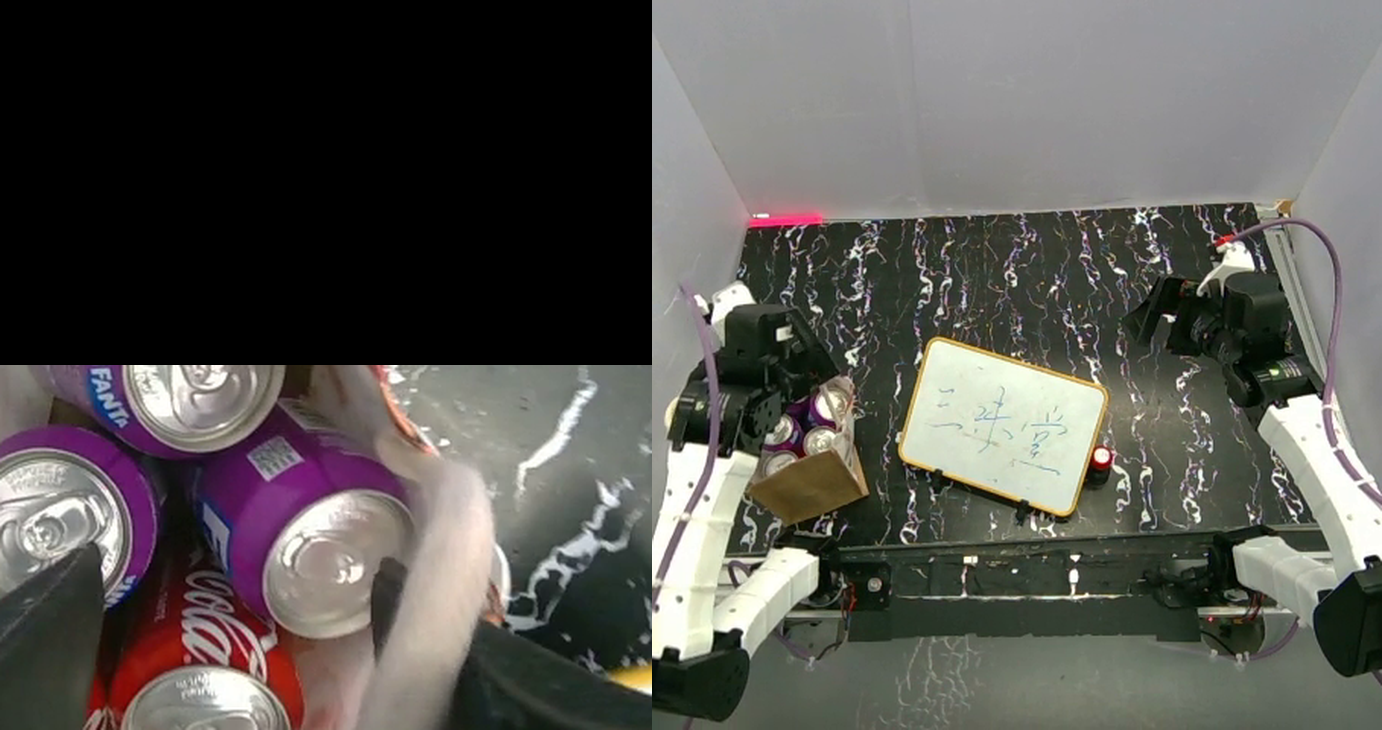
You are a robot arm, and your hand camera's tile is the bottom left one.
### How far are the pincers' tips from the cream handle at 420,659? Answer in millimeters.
~57 millimeters

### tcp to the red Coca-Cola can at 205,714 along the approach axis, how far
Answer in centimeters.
~0.6 centimeters

